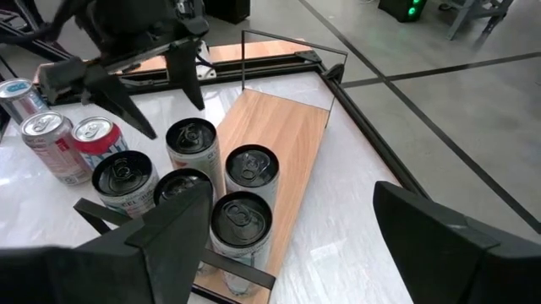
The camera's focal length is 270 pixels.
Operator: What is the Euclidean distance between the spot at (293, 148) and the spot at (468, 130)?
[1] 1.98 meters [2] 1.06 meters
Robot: 1
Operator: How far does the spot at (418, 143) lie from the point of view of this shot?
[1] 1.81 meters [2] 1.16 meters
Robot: 1
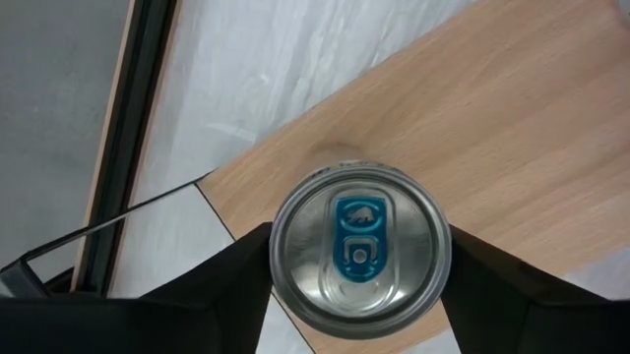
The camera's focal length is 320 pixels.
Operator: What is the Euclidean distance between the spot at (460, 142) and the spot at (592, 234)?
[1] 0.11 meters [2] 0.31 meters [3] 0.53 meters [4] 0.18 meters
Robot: 1
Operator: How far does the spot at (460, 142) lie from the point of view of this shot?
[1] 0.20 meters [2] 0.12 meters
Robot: 1
